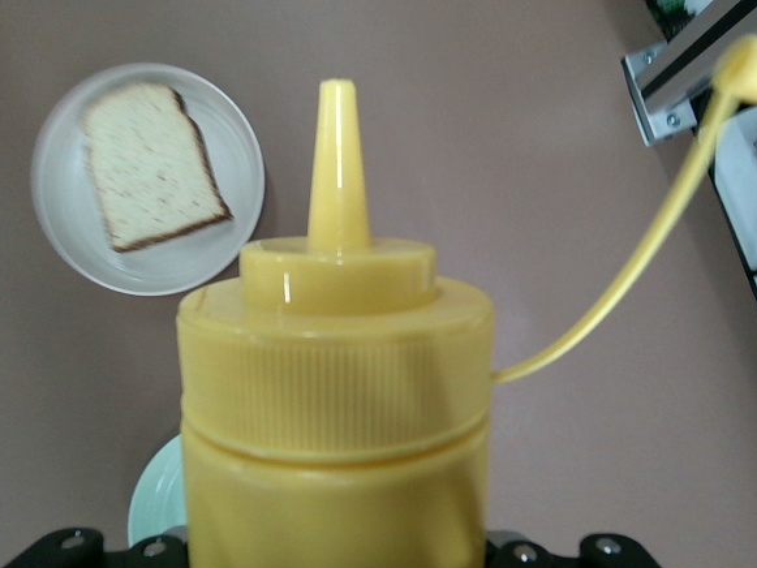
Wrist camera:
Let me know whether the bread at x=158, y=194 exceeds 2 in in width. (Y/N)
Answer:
Y
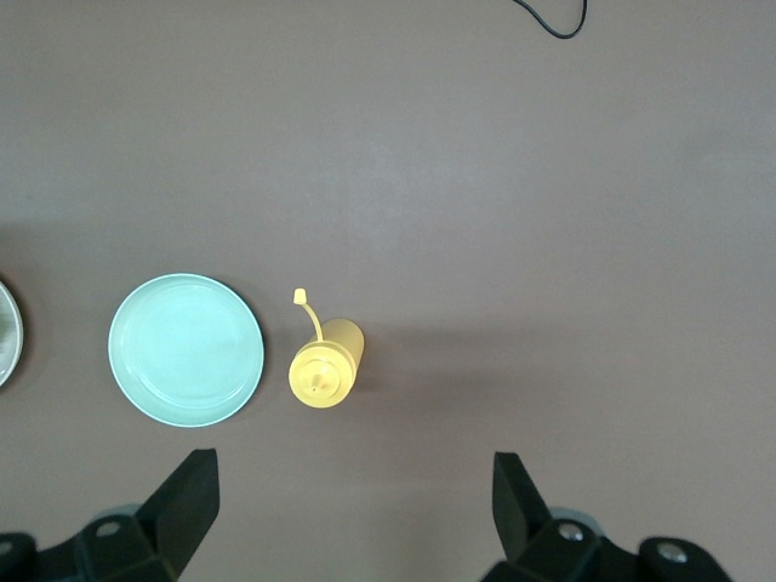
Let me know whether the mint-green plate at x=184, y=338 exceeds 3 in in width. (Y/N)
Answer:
Y
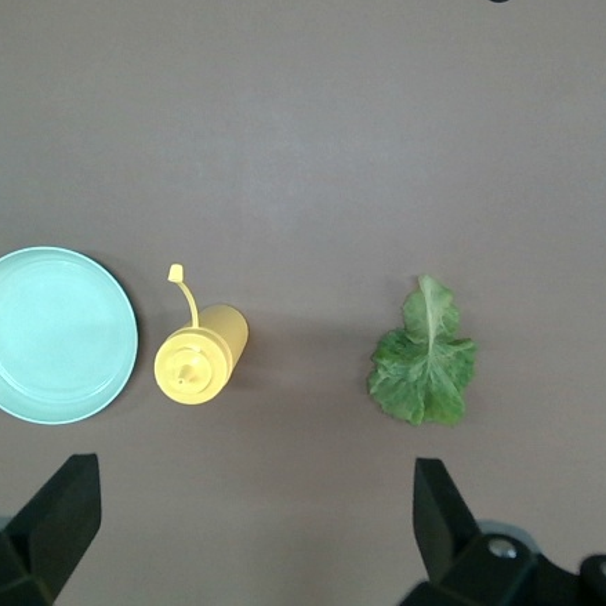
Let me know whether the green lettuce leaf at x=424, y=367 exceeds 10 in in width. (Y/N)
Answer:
N
